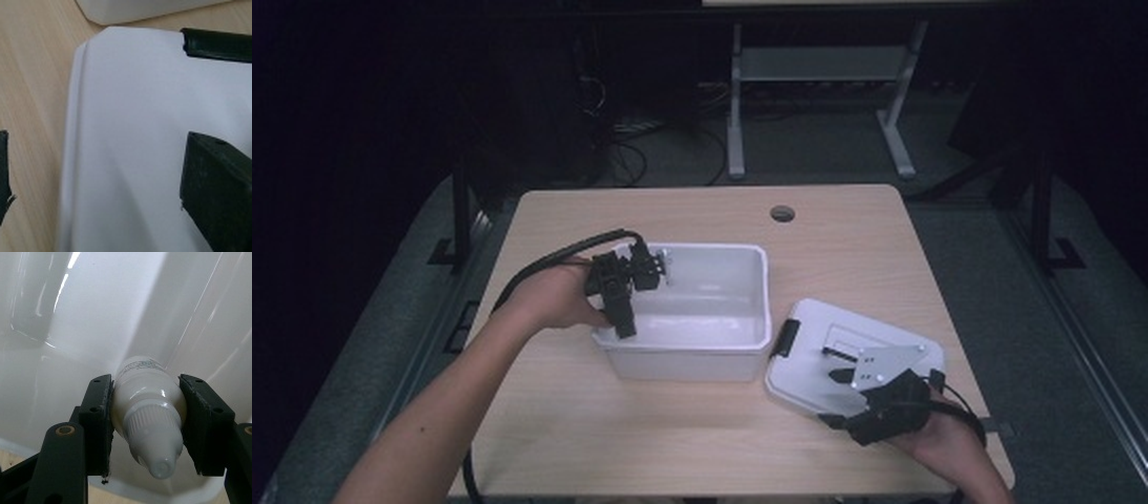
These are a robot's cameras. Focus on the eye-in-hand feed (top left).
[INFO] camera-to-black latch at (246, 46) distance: 179 mm
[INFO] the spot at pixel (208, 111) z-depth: 157 mm
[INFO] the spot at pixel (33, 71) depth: 177 mm
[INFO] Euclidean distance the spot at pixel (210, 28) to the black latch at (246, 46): 52 mm
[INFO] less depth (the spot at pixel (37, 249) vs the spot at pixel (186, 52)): The spot at pixel (37, 249)
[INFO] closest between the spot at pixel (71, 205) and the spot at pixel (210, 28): The spot at pixel (71, 205)
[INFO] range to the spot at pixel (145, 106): 151 mm
